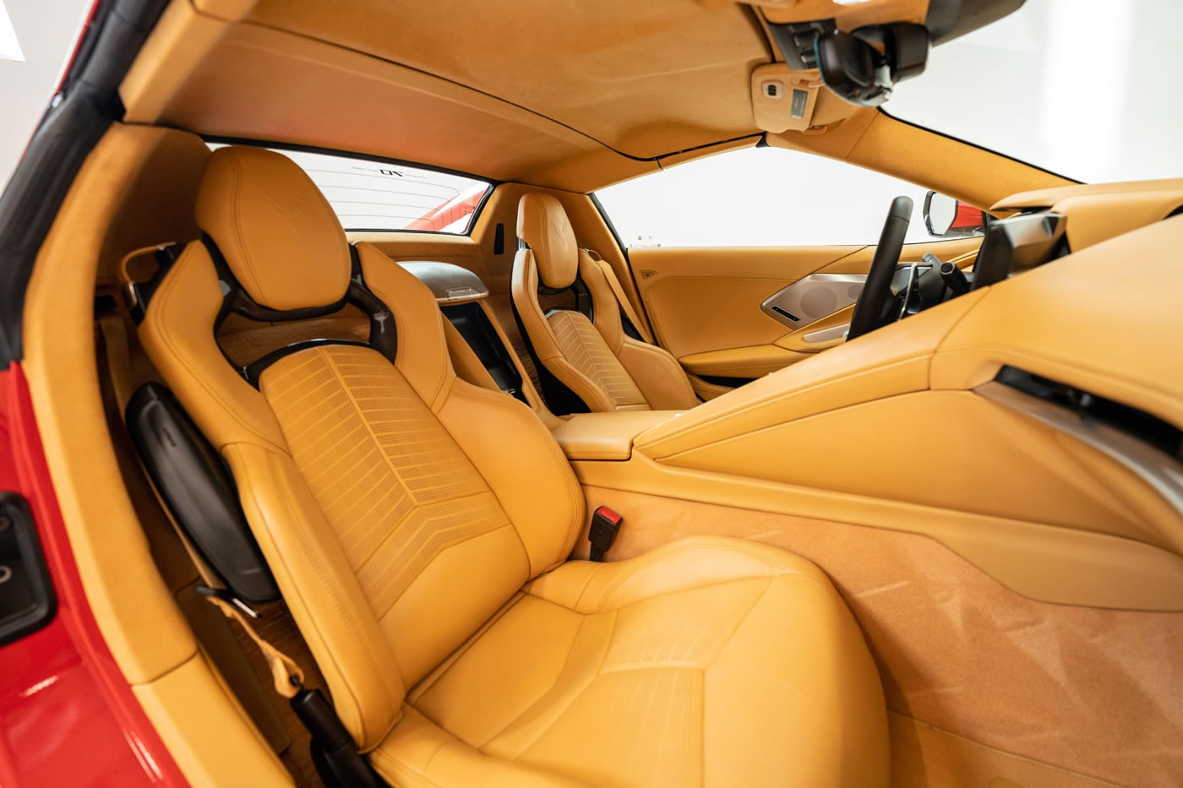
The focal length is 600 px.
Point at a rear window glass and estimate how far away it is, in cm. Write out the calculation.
Position in the image: (392, 193)
Opposite edges: (209, 146), (475, 212)
Size in the image = sqrt((475 - 209)**2 + (212 - 146)**2) = 274 px
Real size ~ 67.8 cm
Depth = focal length * real size / size in the image = 600 * 67.8 / 274 = 148.5 cm
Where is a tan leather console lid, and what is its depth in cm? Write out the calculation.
Position in the image: (607, 433)
Opposite edges: (558, 444), (680, 415)
Size in the image = sqrt((680 - 558)**2 + (444 - 415)**2) = 125 px
Real size ~ 22.3 cm
Depth = focal length * real size / size in the image = 600 * 22.3 / 125 = 107.0 cm
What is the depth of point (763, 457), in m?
0.837
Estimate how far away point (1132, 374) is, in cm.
55.4
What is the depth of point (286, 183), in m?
0.802
